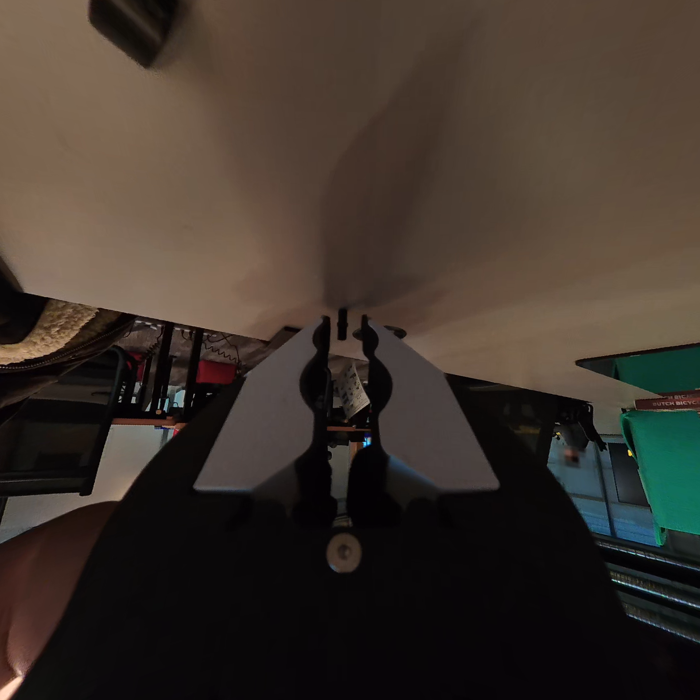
- farther-by point (205,355) vs point (453,407): 2.669 m
- real distance point (284,461) to point (606,421): 5.445 m
- deeper of point (128,165) and point (671,303): point (671,303)
- distance from point (453,407) to point (128,165): 0.104 m
- extra depth of point (606,421) over point (284,461): 3.999 m
- camera range to point (514,262): 0.109 m
- spatial distance point (514,262) to point (205,355): 2.998 m
